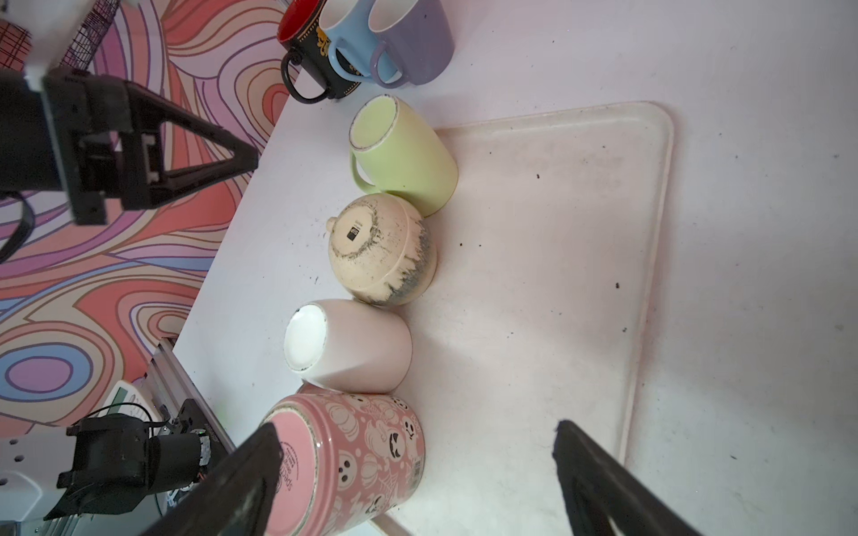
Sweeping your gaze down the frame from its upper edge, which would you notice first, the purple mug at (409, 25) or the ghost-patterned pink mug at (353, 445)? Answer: the purple mug
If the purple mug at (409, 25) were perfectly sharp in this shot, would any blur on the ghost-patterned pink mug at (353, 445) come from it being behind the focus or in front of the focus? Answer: in front of the focus
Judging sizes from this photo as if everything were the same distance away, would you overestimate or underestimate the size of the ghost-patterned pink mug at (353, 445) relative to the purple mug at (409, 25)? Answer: overestimate
